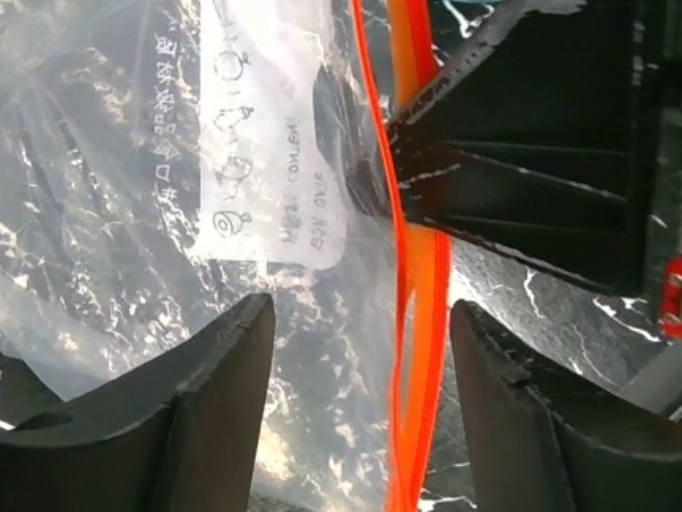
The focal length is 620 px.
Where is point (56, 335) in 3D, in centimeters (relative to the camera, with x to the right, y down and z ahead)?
(-15.0, 4.2, 33.1)

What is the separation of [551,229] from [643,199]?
1.06 inches

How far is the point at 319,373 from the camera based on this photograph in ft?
1.097

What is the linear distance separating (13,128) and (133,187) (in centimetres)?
7.1

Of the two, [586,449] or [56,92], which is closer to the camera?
[586,449]

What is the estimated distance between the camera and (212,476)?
10.1cm

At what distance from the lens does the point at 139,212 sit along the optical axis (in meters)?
0.321

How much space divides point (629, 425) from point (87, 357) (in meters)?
0.311

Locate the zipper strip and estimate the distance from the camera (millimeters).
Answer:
(415, 370), 205 millimeters

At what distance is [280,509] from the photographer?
0.335 metres

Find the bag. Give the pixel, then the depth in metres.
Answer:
[100, 133], 0.320 metres

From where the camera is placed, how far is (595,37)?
0.341ft

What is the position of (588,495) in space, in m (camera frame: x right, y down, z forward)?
(0.027, 0.026, 0.065)

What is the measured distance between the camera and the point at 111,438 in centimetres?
6.7

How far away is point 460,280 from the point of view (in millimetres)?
334

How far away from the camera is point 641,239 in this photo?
0.117 meters

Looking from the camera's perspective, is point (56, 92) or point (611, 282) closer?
point (611, 282)

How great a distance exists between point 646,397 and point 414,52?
0.281m

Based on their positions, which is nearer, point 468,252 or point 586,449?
point 586,449
